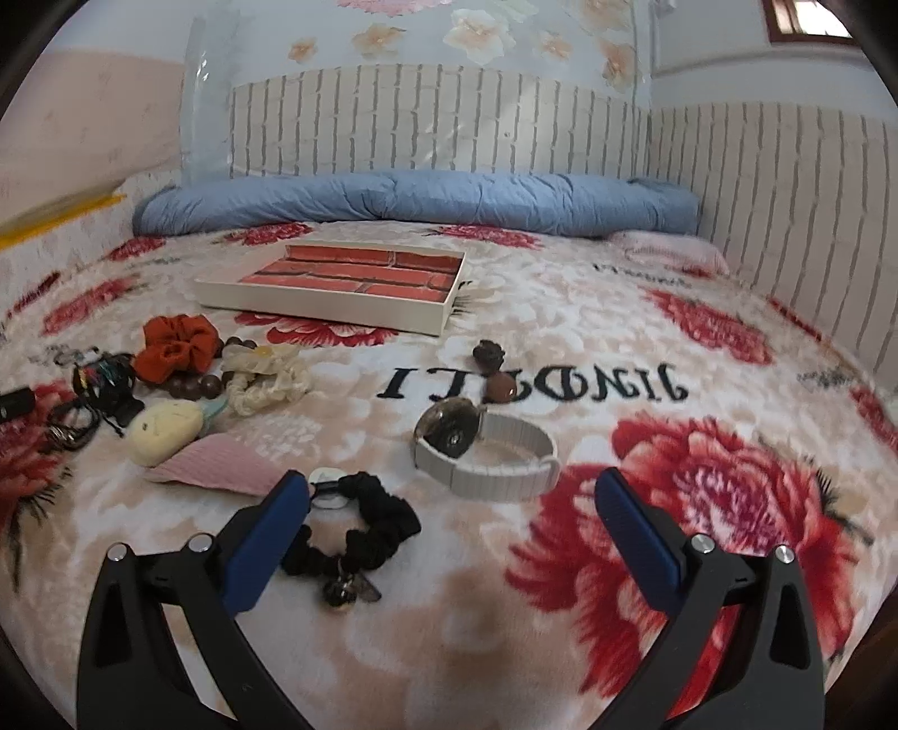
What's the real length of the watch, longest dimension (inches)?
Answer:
3.2
